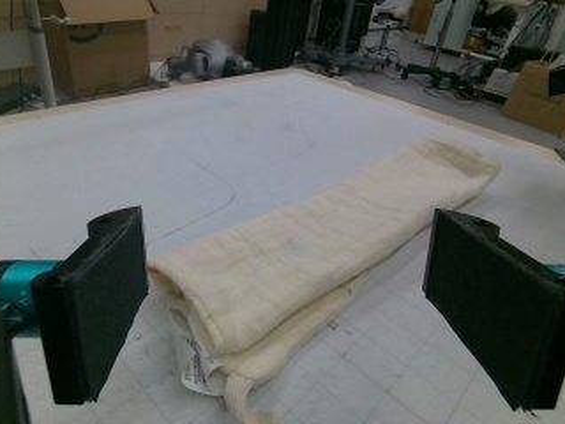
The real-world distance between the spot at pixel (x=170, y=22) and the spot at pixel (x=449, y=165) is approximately 289.4 cm.
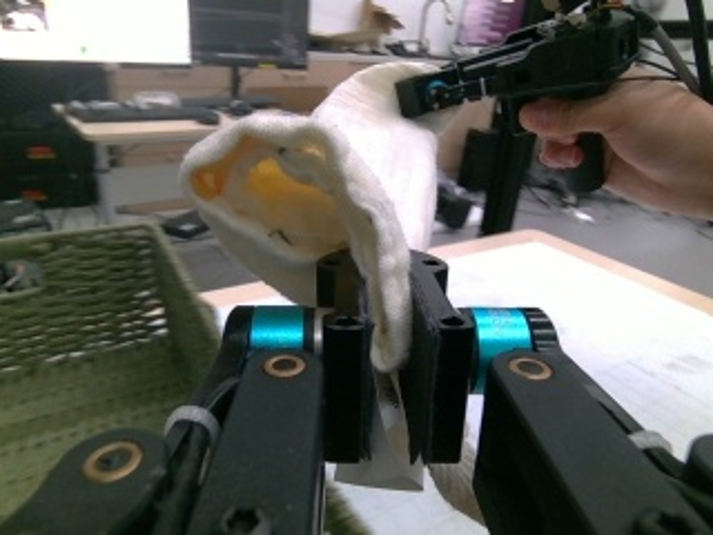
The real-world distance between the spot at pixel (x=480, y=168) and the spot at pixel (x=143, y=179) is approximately 221.0 cm.
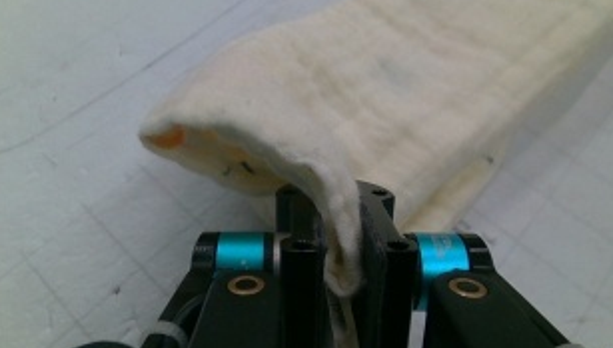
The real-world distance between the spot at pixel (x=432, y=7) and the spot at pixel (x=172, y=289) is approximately 11.7 cm.
